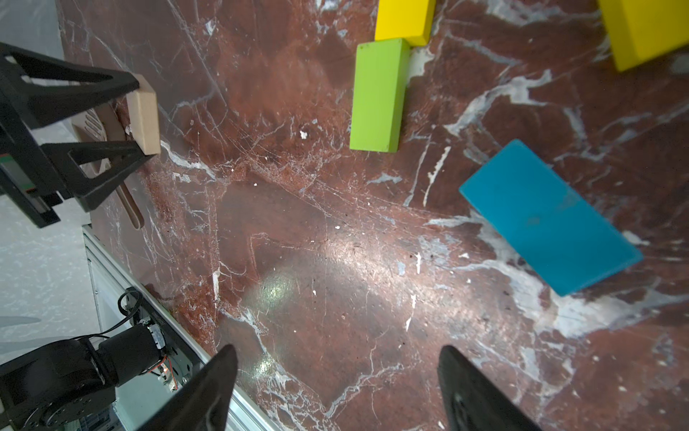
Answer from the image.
### From the wrist cam's point of view, where is the yellow wooden block near (x=405, y=17) relative to the gripper's aim, horizontally and vertically? Round it.
0.03 m right, 0.12 m up

### Still short of the yellow wooden block near (x=405, y=17) after the jaws advance 0.03 m straight ahead? Reply YES or NO.
YES

### how much to move the arm left or right and up or down so it lines up with the green block near (x=381, y=57)
Round it.
0.02 m right, 0.10 m up

### How far does the arm still need to advance before the fingertips are even with the green block near (x=381, y=57)? Round it.
about 0.08 m

